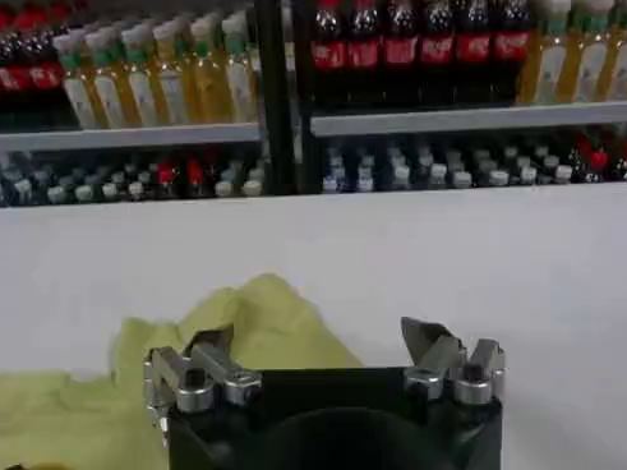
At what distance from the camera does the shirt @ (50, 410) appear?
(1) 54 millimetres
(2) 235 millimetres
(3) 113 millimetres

2

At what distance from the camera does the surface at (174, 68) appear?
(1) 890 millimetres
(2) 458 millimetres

1

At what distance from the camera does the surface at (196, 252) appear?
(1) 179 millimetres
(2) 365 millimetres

2

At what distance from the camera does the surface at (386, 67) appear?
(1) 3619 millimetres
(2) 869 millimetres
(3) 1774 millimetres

2

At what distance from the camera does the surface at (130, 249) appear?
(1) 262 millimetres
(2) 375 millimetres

2

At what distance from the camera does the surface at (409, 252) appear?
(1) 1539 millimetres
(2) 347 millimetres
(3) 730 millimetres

2

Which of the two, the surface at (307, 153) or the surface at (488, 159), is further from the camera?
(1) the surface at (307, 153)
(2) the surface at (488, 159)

2

